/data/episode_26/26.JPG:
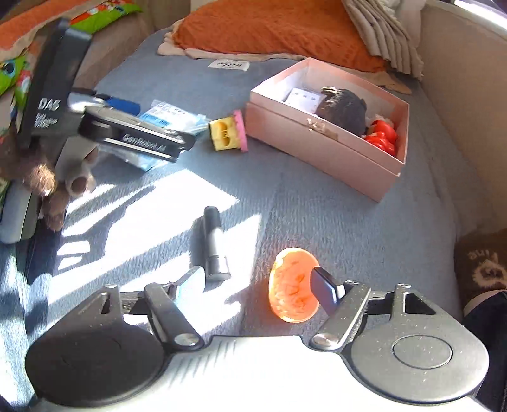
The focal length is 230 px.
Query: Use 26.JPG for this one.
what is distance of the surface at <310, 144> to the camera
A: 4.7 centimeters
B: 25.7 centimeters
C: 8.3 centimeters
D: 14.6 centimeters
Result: B
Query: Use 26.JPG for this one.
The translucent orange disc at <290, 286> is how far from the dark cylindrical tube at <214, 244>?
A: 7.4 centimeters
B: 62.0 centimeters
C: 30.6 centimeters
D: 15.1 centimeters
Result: A
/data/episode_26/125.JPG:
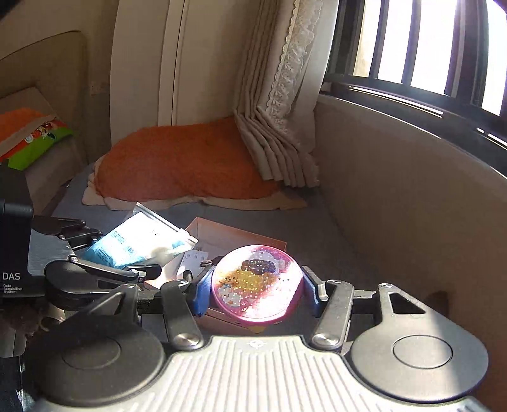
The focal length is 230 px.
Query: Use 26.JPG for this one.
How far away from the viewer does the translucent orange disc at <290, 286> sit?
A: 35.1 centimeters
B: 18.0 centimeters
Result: B
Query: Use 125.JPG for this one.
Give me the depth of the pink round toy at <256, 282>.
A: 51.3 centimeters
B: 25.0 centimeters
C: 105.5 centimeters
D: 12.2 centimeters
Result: D
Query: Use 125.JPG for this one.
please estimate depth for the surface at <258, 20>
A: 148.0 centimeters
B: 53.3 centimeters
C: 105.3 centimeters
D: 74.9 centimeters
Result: B
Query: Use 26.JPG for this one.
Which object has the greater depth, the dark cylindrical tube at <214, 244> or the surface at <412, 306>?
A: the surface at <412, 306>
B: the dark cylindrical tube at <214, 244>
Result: B
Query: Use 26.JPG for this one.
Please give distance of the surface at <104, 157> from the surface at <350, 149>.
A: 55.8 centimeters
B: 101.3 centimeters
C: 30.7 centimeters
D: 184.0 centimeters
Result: C
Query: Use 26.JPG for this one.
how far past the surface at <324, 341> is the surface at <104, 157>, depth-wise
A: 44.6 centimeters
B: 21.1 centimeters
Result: B
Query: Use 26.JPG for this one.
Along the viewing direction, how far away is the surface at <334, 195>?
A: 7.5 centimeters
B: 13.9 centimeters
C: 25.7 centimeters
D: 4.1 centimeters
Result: C
